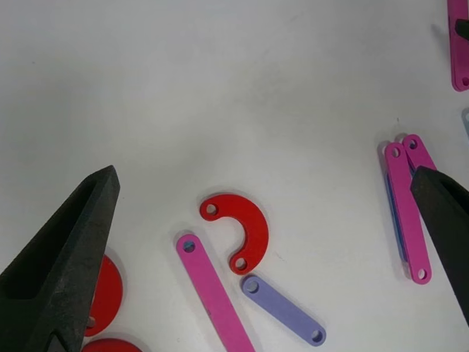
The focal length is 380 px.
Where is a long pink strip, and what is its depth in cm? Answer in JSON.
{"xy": [397, 163], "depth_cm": 33.9}
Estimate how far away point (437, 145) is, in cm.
36.1
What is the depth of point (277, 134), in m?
0.329
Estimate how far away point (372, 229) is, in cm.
34.2
